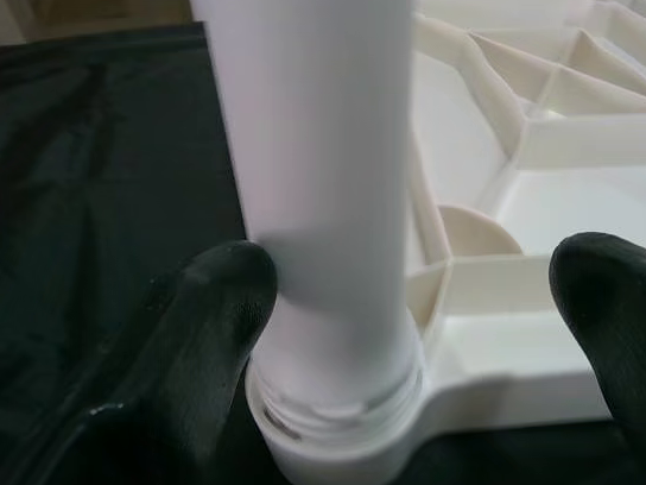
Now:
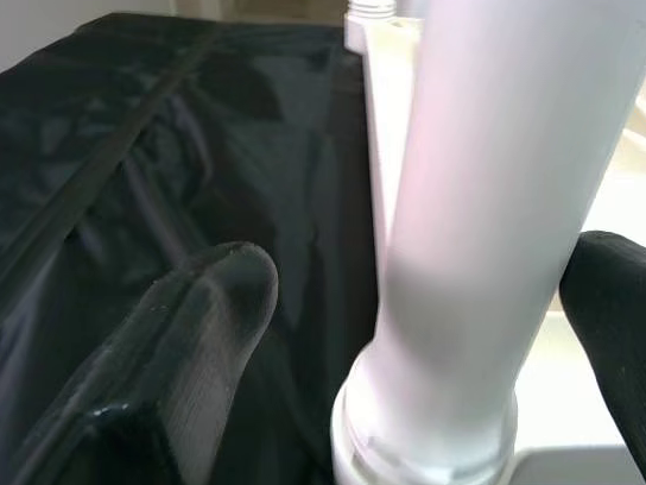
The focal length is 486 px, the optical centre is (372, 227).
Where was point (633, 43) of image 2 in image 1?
moved
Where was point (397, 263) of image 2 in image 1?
moved
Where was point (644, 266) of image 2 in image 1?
on the gripper
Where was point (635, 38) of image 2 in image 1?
moved
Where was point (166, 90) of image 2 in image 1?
out of view
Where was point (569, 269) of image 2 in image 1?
on the gripper
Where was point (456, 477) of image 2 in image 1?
moved
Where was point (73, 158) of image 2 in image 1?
out of view
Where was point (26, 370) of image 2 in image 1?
out of view
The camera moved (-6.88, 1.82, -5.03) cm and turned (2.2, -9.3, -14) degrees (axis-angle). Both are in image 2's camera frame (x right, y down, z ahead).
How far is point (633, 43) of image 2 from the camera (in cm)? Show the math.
Same point in image 1: it moved, so can't triangulate
Depth ≈ 6.7 cm
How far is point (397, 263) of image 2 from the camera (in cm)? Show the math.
Same point in image 1: it moved, so can't triangulate
Depth ≈ 9.7 cm
